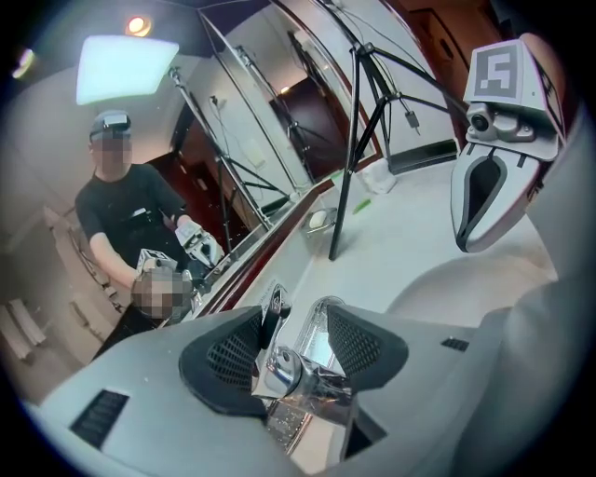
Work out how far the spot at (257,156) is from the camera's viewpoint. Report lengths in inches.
Depth: 29.6 in.
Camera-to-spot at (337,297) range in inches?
That's 9.1 in.
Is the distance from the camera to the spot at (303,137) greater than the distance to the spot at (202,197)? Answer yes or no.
No.
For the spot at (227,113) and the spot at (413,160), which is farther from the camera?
Farther: the spot at (227,113)
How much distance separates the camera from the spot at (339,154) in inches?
The spot at (339,154) sits about 25.1 in away.
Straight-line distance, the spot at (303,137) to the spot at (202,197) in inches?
About 51.9 in, straight-line.
